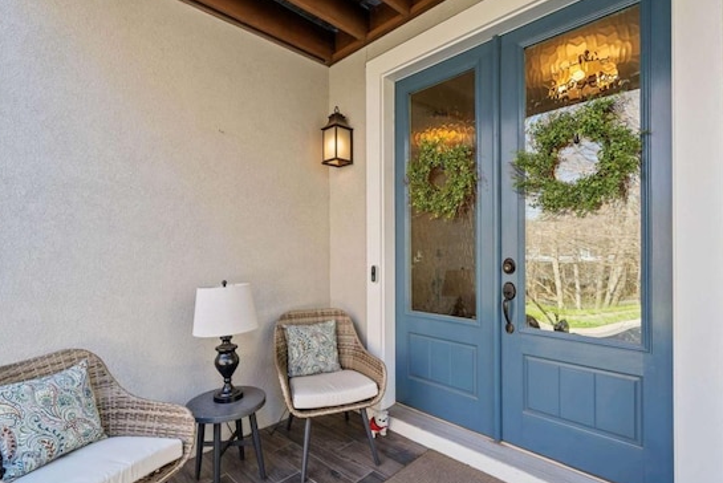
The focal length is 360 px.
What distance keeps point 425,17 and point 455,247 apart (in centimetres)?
162

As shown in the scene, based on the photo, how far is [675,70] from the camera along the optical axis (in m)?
1.55

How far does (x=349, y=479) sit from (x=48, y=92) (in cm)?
266

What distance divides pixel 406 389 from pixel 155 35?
9.68 feet

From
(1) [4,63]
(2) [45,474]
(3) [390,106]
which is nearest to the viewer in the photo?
(2) [45,474]

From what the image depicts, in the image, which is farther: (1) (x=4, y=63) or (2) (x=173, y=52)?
(2) (x=173, y=52)

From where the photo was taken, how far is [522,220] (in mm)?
2140

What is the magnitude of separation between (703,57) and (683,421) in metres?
1.53

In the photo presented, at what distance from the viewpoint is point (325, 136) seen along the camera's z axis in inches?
116

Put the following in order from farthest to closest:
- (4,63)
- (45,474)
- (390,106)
(390,106), (4,63), (45,474)

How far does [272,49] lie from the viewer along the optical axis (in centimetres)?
278

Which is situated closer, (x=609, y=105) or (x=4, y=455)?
(x=4, y=455)

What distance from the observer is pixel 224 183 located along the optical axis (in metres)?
2.49

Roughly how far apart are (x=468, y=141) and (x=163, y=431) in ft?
7.91

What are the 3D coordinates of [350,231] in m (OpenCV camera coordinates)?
(-0.09, -0.08, 2.98)

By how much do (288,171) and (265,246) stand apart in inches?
24.6

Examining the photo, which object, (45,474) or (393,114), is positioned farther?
(393,114)

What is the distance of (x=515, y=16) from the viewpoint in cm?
209

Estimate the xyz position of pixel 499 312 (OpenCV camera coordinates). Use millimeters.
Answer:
(864, 446, 2217)

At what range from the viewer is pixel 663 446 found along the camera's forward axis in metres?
1.65

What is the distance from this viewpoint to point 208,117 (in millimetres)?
2425

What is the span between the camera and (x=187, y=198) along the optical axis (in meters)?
2.32

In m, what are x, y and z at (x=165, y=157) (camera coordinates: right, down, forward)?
(-1.23, -0.52, 2.24)
